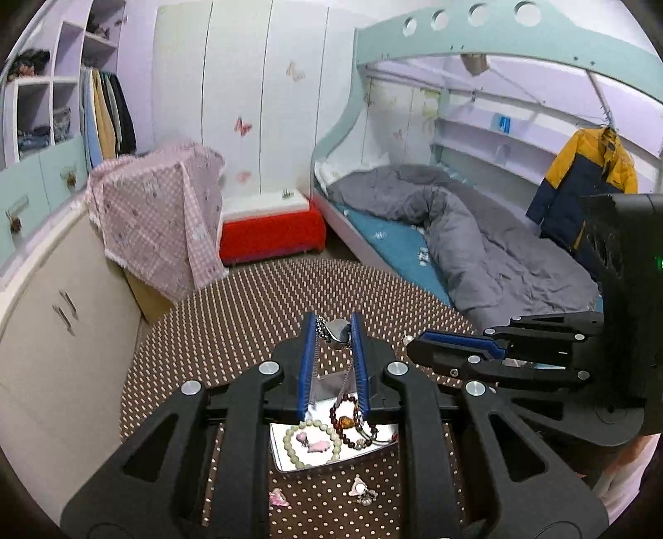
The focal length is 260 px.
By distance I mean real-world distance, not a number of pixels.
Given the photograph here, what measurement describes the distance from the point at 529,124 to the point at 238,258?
212.6 centimetres

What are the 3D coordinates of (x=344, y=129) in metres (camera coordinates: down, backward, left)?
(-0.906, -1.666, -0.080)

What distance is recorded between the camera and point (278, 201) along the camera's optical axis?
1598 mm

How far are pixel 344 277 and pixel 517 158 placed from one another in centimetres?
162.1

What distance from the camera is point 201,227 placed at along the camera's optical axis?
36.04 inches

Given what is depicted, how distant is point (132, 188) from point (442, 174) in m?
1.799

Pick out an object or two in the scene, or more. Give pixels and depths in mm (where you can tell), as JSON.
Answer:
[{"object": "pale bead bracelet", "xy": [308, 427]}, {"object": "brown dotted round table", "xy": [248, 299], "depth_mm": 419}, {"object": "red bench", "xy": [272, 234], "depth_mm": 1526}, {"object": "dark red bead bracelet", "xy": [343, 420]}, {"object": "small earring", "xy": [359, 491]}, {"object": "mirrored jewelry tray", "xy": [286, 463], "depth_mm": 201}]

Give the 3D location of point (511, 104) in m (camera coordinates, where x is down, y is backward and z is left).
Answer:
(-1.088, -1.256, -1.277)

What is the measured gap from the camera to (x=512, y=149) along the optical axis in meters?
1.311

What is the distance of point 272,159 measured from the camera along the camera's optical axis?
1623 mm

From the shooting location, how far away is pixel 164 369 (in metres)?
0.278

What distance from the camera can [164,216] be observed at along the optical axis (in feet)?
2.828

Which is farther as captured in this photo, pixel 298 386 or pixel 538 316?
pixel 538 316

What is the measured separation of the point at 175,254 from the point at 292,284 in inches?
30.33

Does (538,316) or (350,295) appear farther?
(350,295)

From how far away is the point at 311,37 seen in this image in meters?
1.223

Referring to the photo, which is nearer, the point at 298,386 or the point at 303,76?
the point at 298,386

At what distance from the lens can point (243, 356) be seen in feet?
1.055
